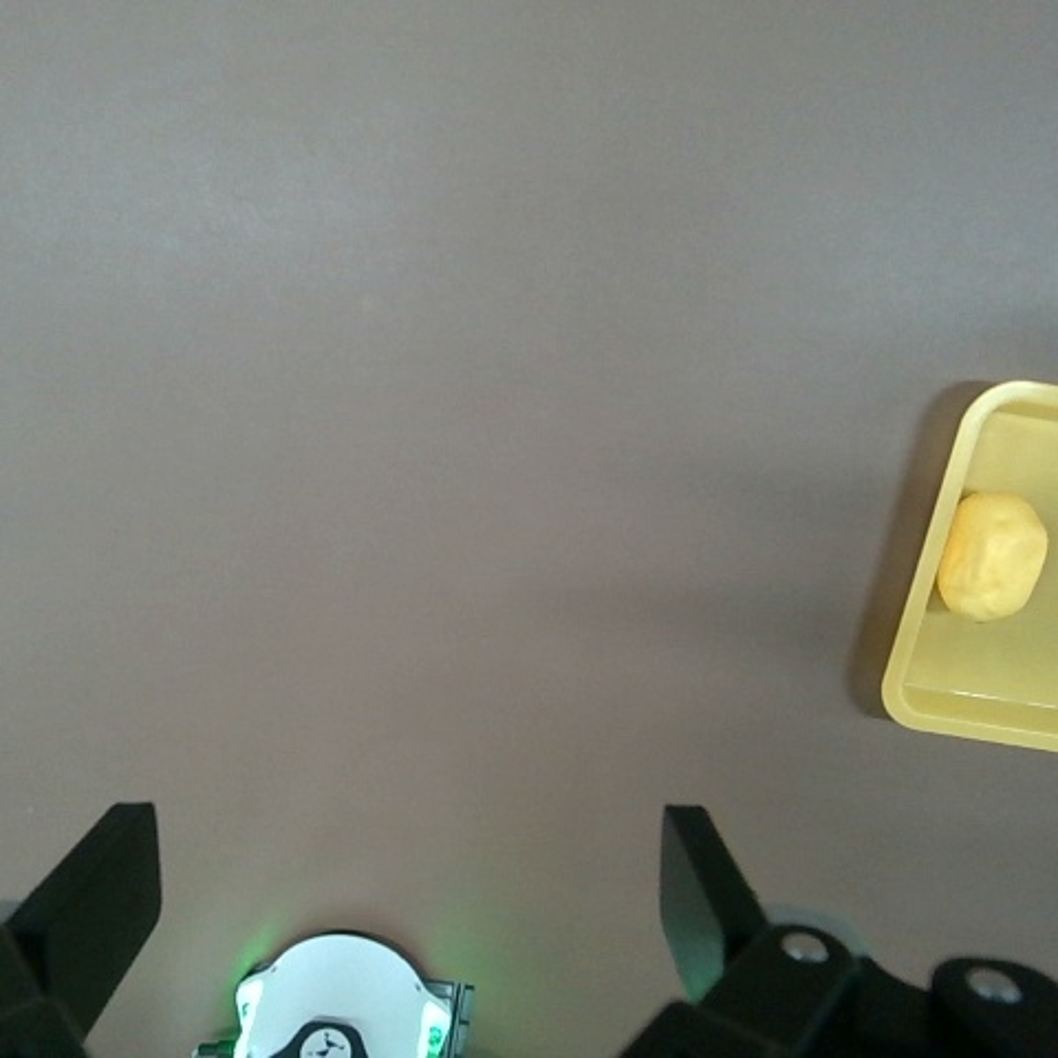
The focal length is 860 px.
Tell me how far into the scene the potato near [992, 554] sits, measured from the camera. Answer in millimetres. 587 millimetres
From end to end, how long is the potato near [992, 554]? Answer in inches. 3.7 inches
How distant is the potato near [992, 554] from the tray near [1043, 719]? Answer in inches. 6.3 inches
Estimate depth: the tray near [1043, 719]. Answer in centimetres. 64.8 centimetres
